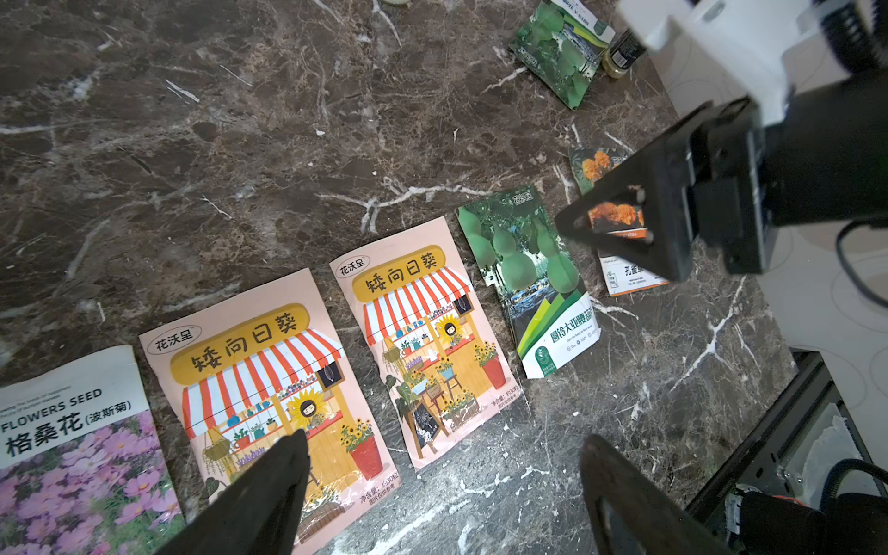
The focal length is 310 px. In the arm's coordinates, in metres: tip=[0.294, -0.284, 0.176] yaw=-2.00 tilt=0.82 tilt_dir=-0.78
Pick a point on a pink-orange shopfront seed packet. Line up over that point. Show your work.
Pink-orange shopfront seed packet: at (445, 374)
Where the gripper would land: (367, 405)
Gap right in the picture ≈ 0.065 m
Gap up in the picture ≈ 0.022 m
Picture right, in the arm's axes = (cos(yaw), sin(yaw)) = (cos(-2.00), sin(-2.00)) = (-0.416, -0.909)
Picture up, in the arm's axes = (-sin(yaw), cos(yaw)) = (0.909, -0.416)
Move = gap right × picture right + gap up × picture up = 0.065 × (-0.416, -0.909) + 0.022 × (0.909, -0.416) = (-0.007, -0.068) m
Goal = tip + move = (0.294, -0.284) + (-0.007, -0.068) = (0.287, -0.352) m
Length of the move = √((-0.007)² + (-0.068)²) = 0.068 m
Lined up to begin with (within 0.02 m)? 0.068 ≥ 0.02, so no
